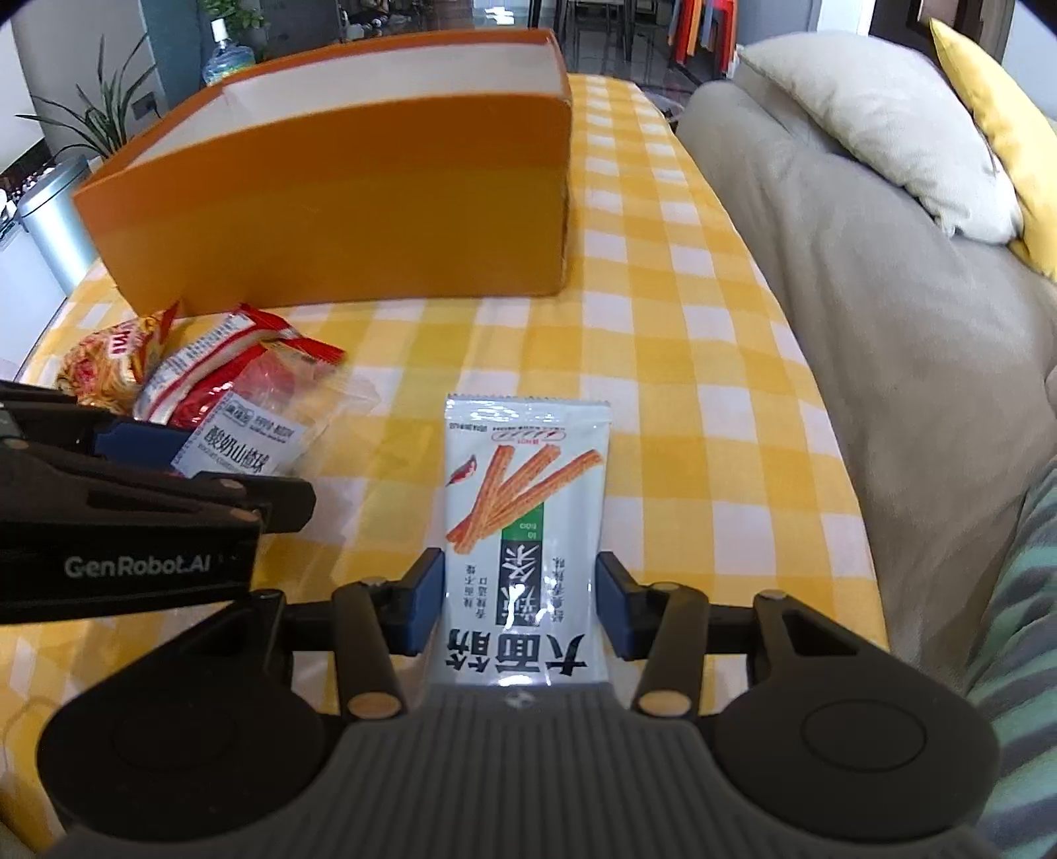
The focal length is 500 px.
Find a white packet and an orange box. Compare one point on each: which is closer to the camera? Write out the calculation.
White packet: pixel (526, 463), depth: about 15.2 cm
Orange box: pixel (394, 165), depth: about 19.2 cm
Comparison: 15.2 < 19.2
Closer: white packet
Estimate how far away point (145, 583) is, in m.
0.075
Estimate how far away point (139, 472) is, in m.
0.089
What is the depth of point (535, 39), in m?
0.287
